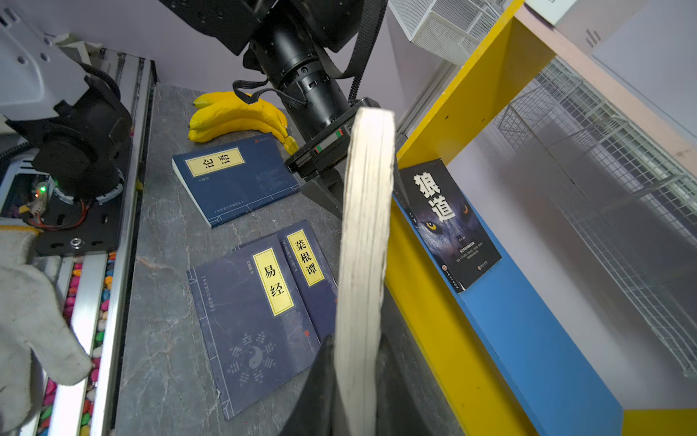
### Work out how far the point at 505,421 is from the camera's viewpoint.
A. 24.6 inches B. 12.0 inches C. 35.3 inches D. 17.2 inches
D

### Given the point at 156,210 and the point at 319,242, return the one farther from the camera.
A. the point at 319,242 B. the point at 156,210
A

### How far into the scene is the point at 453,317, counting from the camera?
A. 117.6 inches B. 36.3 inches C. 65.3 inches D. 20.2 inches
D

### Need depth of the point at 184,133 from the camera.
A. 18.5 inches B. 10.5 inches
A

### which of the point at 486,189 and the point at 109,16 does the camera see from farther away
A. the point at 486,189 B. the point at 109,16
A

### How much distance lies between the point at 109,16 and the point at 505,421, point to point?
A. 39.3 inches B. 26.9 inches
A

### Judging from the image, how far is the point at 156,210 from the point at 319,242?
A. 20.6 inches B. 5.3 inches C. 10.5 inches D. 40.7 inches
C

